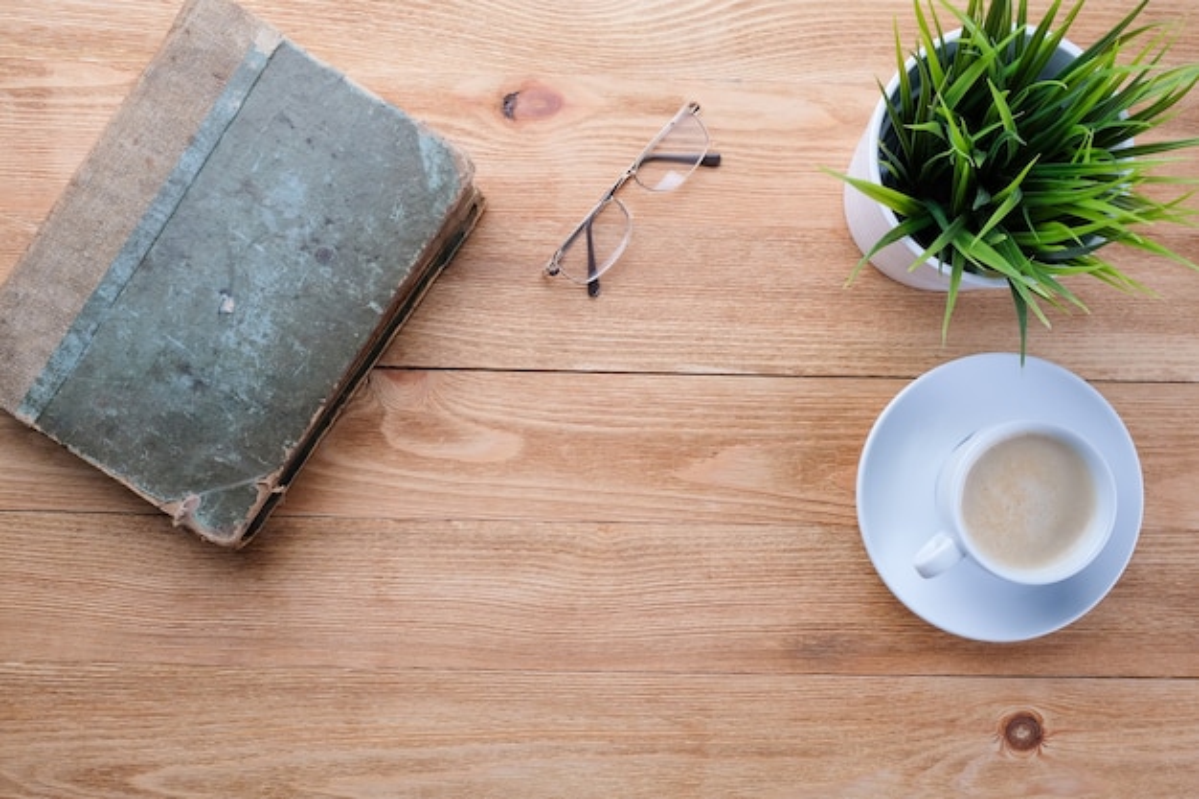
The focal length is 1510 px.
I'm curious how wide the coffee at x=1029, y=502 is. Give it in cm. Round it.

7 cm

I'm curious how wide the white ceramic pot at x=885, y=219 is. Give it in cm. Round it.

14 cm

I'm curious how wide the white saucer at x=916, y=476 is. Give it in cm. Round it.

16 cm

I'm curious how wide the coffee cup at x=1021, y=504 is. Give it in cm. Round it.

9 cm

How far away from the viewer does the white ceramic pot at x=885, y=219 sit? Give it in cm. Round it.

80 cm

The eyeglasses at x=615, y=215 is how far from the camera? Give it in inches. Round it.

34 in

